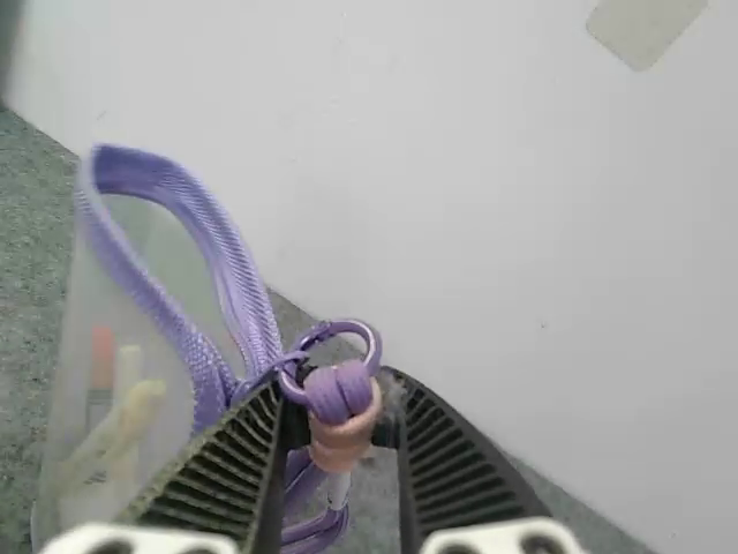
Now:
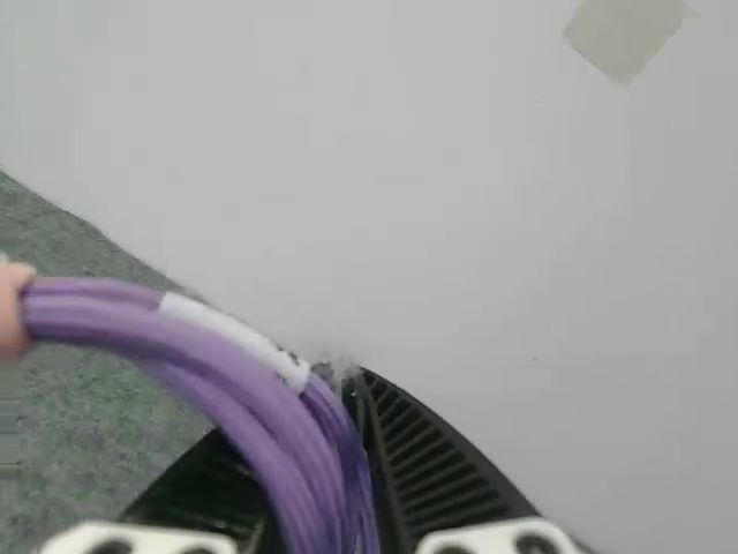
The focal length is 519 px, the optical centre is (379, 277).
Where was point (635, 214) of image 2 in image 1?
[649, 202]
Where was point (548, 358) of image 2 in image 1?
[562, 336]
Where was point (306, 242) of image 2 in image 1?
[341, 221]
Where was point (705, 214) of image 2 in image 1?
[714, 204]
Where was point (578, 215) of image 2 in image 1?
[595, 202]
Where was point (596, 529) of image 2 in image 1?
[603, 500]
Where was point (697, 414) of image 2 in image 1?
[702, 394]
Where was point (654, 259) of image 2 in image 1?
[665, 245]
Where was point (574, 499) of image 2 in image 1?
[583, 471]
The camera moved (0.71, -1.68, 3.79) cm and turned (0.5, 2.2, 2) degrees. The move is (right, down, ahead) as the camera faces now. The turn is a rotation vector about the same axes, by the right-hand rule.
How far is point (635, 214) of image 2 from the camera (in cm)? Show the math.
Same point in image 1: (649, 202)
Lens distortion: small
Without the rotation = (649, 202) rotated by (-0.5, -2.2, -2) degrees = (621, 199)
Shift in y = 199 - 214 = -15 px
Pixels from centre = 199 - 277 = -78 px
Depth = (focal length · move down - pixels from centre · move ahead) / shift = (519 · (-1.68) - (-78) · 3.79) / (-15) = (-871.92 - (-295.62)) / (-15) = -576.3 / (-15) = 38.4 cm
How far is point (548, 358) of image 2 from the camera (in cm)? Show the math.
Same point in image 1: (562, 336)
Lens distortion: small
Without the rotation = (562, 336) rotated by (-0.5, -2.2, -2) degrees = (542, 334)
Shift in y = 334 - 358 = -24 px
Pixels from centre = 334 - 277 = 57 px
Depth = (focal length · move down - pixels from centre · move ahead) / shift = (519 · (-1.68) - 57 · 3.79) / (-24) = (-871.92 - 216.03) / (-24) = -1087.95 / (-24) = 45.3 cm
